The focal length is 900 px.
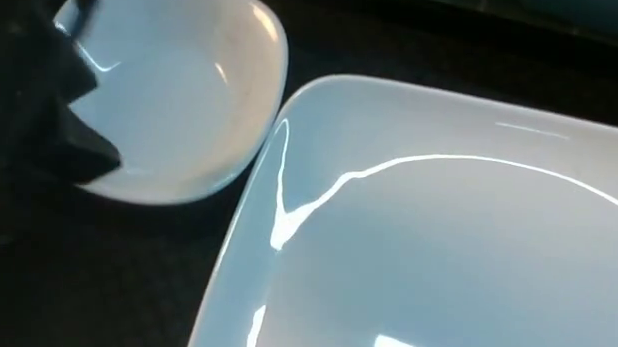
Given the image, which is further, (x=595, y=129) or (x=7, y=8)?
(x=595, y=129)

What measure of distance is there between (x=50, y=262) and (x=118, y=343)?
55 mm

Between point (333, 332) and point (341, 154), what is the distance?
8.8 cm

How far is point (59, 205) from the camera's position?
1.452 ft

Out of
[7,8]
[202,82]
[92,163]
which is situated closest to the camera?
[7,8]

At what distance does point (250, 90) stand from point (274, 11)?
53mm

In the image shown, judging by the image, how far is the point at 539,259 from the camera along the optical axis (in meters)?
0.420

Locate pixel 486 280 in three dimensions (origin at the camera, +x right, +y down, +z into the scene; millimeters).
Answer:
(80, 49, 417)

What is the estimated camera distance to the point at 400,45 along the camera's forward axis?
1.552 ft

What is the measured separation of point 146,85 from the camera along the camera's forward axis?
0.468 m

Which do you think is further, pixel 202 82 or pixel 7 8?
pixel 202 82

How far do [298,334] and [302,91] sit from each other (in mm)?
118

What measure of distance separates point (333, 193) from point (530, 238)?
3.65 inches

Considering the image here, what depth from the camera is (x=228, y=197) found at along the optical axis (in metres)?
0.440

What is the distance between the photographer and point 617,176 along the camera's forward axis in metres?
0.433

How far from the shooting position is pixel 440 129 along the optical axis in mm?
446

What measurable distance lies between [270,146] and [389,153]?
58mm

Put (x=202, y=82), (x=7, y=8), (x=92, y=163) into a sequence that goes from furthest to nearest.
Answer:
(x=202, y=82), (x=92, y=163), (x=7, y=8)

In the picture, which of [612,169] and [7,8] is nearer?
[7,8]

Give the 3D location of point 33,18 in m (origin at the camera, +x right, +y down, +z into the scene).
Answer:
(-0.098, -0.055, 0.319)

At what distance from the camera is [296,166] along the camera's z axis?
44.1 centimetres

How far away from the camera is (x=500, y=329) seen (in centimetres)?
40.7

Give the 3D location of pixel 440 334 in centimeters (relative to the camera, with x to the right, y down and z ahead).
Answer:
(5.8, 7.2, 40.7)
